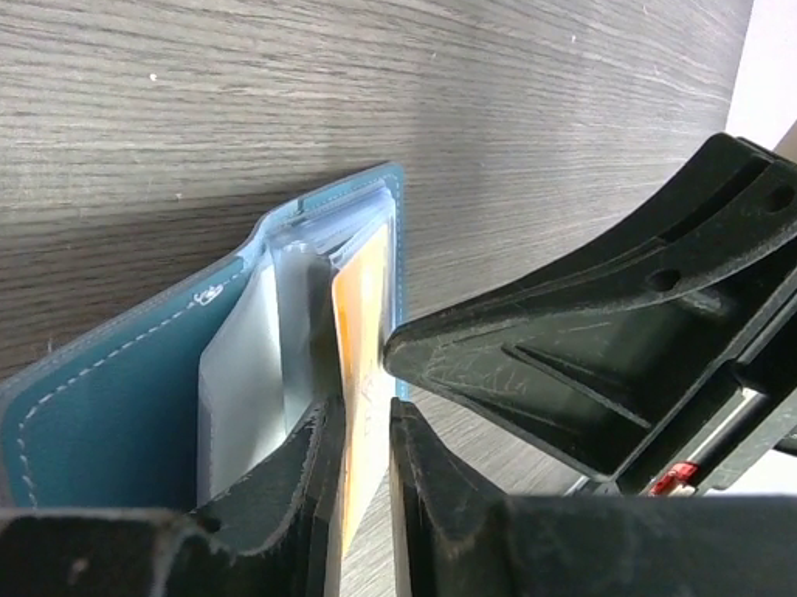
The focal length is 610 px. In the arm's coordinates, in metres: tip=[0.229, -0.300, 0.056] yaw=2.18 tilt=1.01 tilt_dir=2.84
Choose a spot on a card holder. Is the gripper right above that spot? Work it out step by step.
Card holder: at (90, 427)
Going straight down, the gripper lands at: (320, 395)
Error right in the image: about -0.057 m
Error up in the image: about 0.011 m (as if seen from straight overhead; perspective puts the point's pixel below the landing spot)
Image right, in the arm's axes = (cos(yaw), sin(yaw)) = (cos(2.18), sin(2.18)) = (-0.572, 0.820)
Image up, in the arm's axes = (-sin(yaw), cos(yaw)) = (-0.820, -0.572)
Move = error right * image right + error up * image up = -0.057 * (-0.572, 0.820) + 0.011 * (-0.820, -0.572) = (0.024, -0.053) m
Target = tip + move = (0.229, -0.300) + (0.024, -0.053) = (0.253, -0.353) m
Length of the move = sqrt(0.024^2 + (-0.053)^2) = 0.058 m
Lined up (within 0.02 m)? 0.058 >= 0.02, so no
